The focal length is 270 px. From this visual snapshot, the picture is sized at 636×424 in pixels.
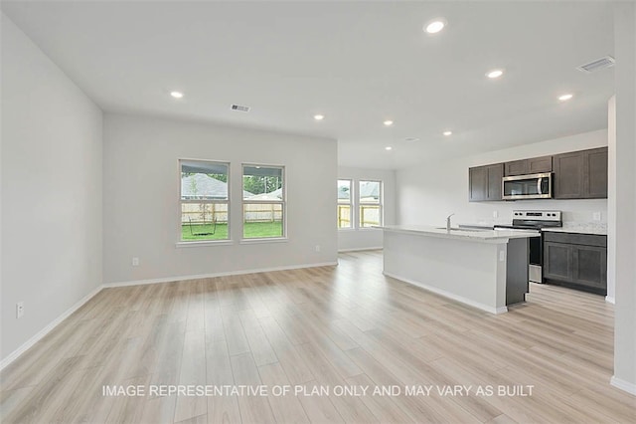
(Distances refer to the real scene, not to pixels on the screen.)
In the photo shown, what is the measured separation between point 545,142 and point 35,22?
24.1 ft

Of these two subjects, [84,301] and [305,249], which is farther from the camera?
[305,249]

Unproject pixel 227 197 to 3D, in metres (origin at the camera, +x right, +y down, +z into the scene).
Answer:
(-1.69, -0.27, 5.05)

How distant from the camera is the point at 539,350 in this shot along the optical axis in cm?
233

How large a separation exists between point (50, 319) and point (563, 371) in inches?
182

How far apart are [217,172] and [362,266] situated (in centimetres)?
352

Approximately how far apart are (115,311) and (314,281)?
272 centimetres

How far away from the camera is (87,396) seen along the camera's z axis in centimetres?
177

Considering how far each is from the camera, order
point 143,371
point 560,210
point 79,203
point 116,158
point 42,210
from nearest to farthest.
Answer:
point 143,371, point 42,210, point 79,203, point 116,158, point 560,210

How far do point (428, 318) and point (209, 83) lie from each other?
12.1 ft

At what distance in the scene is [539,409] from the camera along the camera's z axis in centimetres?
165

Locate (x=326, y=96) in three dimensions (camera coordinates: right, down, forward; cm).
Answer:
(11, -151, 355)

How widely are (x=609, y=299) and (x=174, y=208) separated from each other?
652 centimetres

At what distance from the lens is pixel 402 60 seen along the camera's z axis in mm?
2691

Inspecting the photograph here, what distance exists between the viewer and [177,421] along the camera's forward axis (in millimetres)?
1566

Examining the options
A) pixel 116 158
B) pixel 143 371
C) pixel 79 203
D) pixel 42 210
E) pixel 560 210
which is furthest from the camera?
pixel 560 210

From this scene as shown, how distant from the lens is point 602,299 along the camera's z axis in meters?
3.72

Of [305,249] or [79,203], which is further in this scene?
[305,249]

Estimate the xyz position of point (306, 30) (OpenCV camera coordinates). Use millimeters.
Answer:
(-95, -1505, 2254)

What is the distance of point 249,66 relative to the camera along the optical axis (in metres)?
2.82

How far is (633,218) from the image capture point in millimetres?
1808

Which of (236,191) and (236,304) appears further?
(236,191)

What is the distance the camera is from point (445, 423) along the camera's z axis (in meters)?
1.54
